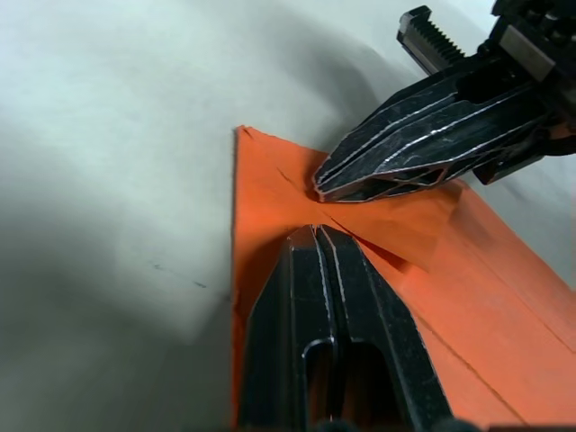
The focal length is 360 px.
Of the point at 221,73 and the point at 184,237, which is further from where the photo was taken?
the point at 221,73

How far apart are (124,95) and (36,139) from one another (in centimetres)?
2.7

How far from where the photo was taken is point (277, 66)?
14.1cm

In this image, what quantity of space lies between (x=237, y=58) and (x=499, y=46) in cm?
9.0

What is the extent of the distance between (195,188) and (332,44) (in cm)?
11.1

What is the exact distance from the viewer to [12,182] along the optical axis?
79 mm

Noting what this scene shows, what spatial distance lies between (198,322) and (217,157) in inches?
1.93

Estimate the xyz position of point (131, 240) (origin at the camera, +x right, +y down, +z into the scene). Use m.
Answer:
(-0.037, 0.006, 0.083)

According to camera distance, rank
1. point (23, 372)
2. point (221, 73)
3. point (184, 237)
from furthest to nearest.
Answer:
point (221, 73)
point (184, 237)
point (23, 372)

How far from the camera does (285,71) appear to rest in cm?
14.1

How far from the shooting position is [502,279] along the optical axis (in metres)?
0.12

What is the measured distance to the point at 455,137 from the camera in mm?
104

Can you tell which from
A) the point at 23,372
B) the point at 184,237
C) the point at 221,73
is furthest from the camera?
the point at 221,73

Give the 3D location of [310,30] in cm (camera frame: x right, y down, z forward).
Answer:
(1.1, -8.7, 16.5)

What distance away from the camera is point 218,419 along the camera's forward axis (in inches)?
2.76

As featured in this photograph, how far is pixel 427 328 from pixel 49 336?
0.302ft

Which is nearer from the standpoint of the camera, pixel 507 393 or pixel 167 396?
pixel 167 396

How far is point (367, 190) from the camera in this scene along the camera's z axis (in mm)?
114

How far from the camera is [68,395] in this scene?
0.214 ft

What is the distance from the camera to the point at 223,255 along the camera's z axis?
9.0cm

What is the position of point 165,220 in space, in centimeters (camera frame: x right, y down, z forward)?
(-3.1, 0.1, 8.9)

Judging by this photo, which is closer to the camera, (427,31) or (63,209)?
(63,209)

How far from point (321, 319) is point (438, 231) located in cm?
8.0
